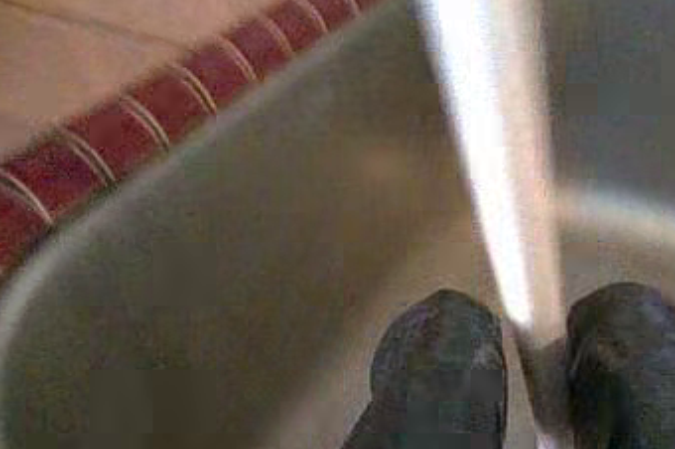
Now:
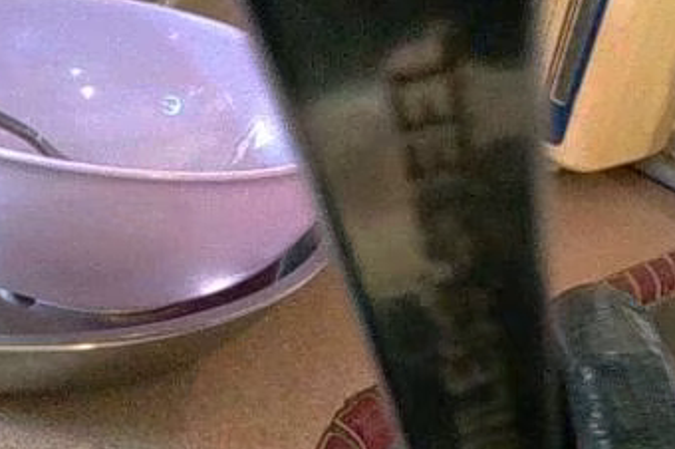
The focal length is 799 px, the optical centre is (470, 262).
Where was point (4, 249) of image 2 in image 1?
out of view
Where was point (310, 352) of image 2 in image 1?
out of view
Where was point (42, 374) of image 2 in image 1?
out of view
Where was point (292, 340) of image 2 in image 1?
out of view
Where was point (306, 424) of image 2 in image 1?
out of view
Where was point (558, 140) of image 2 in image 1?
out of view
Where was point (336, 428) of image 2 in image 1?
out of view
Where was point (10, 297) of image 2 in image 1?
out of view
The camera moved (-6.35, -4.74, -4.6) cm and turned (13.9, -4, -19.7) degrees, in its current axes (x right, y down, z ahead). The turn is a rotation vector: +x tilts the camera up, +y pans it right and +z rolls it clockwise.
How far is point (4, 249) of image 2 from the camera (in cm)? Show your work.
In image 1: out of view, so can't triangulate
Depth ≈ 19.3 cm
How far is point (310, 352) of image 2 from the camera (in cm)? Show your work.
In image 1: out of view, so can't triangulate
Depth ≈ 24.4 cm
